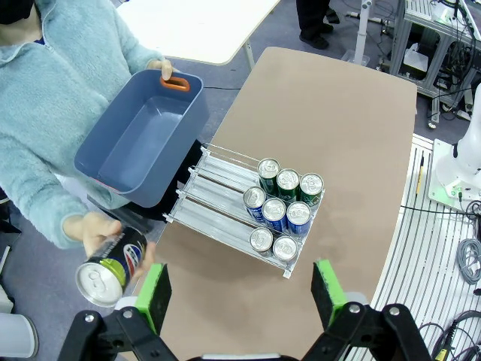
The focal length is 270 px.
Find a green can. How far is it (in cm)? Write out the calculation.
Pixel: (288, 177)
Endpoints: (277, 186), (298, 186)
Size in pixels = 298 − 277 = 21 px
Actual size ≈ 4.6 cm
Distance from the camera = focal length × actual size / size in pixels = 270 × 4.6 / 21 = 59.1 cm
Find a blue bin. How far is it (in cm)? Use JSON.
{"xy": [134, 150], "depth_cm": 61.9}
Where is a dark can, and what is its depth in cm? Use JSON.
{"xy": [104, 276], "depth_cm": 28.2}
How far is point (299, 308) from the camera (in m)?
0.605
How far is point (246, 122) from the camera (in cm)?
84.2
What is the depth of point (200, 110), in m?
0.567
